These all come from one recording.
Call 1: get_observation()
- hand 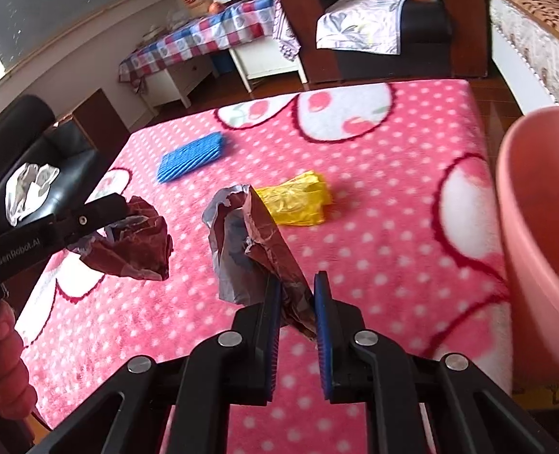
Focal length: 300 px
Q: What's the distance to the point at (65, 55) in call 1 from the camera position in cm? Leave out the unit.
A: 126.8
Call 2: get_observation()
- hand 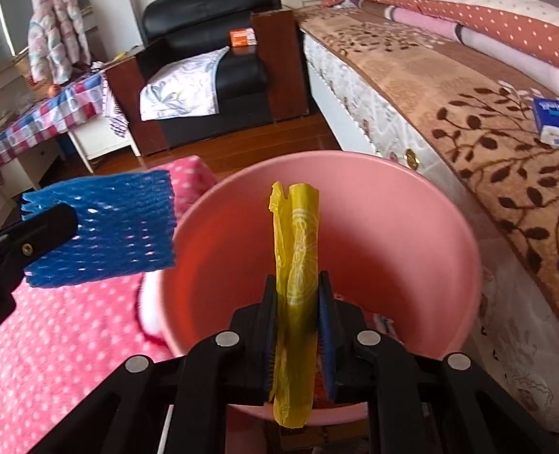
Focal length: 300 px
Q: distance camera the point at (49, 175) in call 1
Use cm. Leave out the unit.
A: 103.7
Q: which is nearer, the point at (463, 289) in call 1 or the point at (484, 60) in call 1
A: point at (463, 289) in call 1
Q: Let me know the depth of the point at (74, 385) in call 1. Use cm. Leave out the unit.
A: 20.1
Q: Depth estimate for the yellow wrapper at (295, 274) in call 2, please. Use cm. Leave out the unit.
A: 10.8
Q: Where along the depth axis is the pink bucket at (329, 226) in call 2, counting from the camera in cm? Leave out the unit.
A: 30.6
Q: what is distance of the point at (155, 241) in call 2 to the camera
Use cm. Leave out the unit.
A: 14.5
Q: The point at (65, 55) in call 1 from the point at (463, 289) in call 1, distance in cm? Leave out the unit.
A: 214.7
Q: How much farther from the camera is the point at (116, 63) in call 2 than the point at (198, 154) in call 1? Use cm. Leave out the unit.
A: 75.4
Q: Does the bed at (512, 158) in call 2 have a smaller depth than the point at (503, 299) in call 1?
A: no
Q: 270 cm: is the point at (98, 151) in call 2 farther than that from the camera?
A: no
